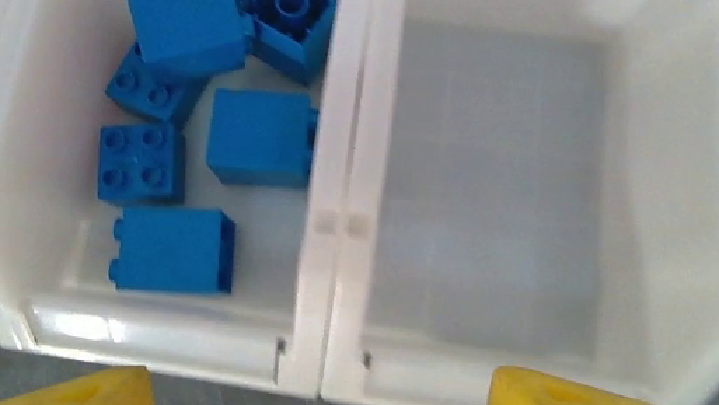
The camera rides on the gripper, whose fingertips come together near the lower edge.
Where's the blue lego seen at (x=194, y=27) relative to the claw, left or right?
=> left
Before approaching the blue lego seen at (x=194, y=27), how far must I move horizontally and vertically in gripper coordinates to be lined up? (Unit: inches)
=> left by 1.8, up by 1.5
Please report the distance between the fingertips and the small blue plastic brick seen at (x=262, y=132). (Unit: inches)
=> 5.4
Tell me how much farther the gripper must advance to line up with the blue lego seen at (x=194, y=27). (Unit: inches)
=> 5.5
